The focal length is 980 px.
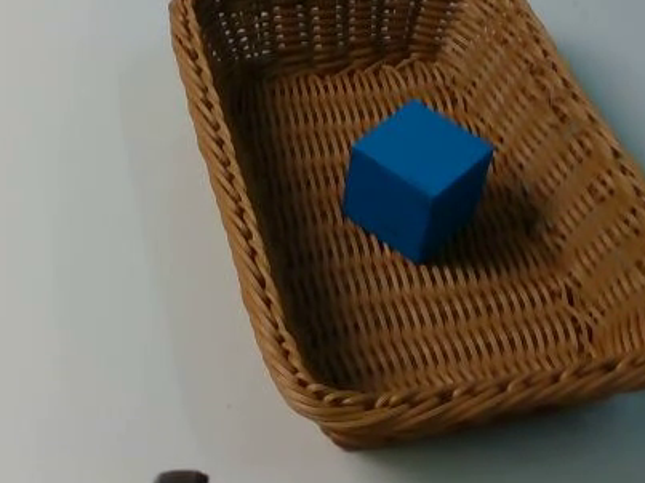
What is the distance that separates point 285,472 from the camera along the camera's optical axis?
0.43 m

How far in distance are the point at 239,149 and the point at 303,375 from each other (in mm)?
191

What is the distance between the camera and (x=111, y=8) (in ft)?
2.07

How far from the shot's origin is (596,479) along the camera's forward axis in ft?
1.48

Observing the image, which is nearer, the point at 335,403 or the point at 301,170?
the point at 335,403

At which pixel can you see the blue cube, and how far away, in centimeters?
(416, 178), 46.9 centimeters

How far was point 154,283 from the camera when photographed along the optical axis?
49.2cm

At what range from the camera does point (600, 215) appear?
1.599 ft

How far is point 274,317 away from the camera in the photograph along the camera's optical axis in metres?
0.41

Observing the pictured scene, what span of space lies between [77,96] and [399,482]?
297 mm

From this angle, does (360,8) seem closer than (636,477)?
No

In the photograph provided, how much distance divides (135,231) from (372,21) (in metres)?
0.20

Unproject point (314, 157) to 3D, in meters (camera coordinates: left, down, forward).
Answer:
(0.004, -0.047, 0.549)

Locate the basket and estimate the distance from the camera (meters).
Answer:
(218,162), 0.462 meters

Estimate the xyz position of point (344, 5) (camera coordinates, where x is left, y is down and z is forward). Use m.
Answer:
(-0.013, -0.139, 0.582)

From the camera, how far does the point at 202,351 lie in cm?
46.9

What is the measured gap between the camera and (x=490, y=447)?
0.45 m

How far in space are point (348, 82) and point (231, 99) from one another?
73mm
